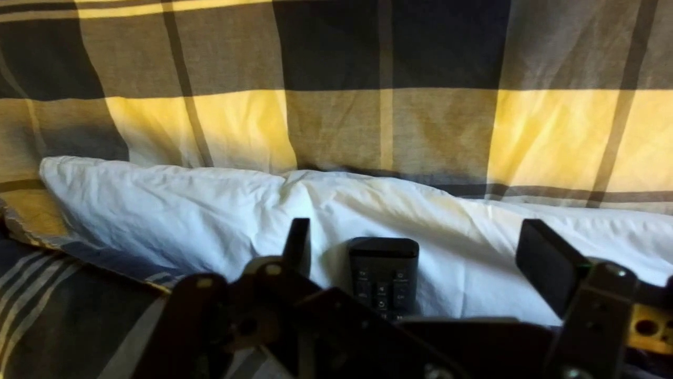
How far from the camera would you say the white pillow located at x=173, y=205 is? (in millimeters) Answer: about 287 mm
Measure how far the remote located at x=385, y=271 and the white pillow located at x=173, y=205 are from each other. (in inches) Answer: about 6.4 in
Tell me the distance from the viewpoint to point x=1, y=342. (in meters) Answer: about 0.216 m
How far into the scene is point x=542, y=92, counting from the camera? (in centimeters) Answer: about 26.0 cm
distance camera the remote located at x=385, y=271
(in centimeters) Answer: about 27.0 cm
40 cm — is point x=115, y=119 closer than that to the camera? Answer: yes
